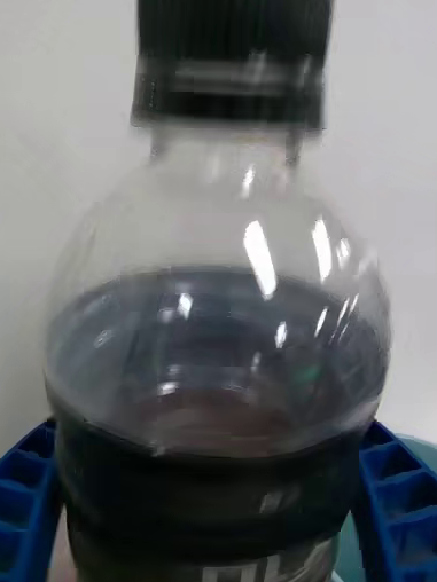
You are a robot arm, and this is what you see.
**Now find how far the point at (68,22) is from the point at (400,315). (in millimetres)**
Roughly 342 millimetres in a straight line.

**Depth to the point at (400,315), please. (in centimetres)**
The point at (400,315) sits about 39.5 centimetres away.

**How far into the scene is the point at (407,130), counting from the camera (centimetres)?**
The depth is 29.3 centimetres.

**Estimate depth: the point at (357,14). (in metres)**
It's 0.228 metres away.

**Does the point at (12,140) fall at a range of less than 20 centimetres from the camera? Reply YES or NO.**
YES.

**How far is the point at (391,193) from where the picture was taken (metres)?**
Around 0.308 metres.

